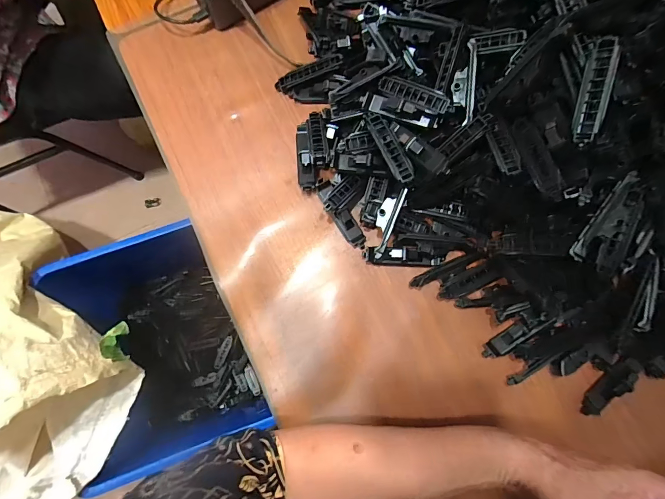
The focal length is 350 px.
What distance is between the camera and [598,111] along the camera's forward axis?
0.854 feet

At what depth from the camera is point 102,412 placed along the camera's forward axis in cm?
62.5

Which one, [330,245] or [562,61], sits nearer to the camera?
[562,61]

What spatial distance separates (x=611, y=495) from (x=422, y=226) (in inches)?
9.73

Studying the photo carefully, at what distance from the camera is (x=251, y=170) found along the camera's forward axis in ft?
1.244

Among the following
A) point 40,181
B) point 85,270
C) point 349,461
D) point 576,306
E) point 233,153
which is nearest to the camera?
point 349,461

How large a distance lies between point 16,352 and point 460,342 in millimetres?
623

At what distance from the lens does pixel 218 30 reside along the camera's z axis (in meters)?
0.413

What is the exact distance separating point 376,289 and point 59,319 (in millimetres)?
595

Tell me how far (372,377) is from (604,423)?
22.9 cm

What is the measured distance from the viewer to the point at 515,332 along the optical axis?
0.330 metres

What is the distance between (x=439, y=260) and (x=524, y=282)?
0.077 m

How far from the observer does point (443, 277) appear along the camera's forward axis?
35.3 cm

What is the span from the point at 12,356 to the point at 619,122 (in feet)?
2.536

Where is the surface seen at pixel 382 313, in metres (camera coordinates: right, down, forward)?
(0.051, 0.064, 0.351)

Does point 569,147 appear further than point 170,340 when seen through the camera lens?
No

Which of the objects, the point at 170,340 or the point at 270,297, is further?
the point at 170,340

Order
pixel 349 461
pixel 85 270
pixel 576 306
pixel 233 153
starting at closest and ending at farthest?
1. pixel 349 461
2. pixel 576 306
3. pixel 233 153
4. pixel 85 270

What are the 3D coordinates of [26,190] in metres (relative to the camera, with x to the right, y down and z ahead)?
(-0.852, -0.163, 0.974)

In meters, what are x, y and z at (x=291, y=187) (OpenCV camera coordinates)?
(-0.044, -0.067, 0.380)

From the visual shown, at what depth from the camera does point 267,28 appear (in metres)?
0.416

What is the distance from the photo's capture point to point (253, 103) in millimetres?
395

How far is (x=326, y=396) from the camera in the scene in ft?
1.106
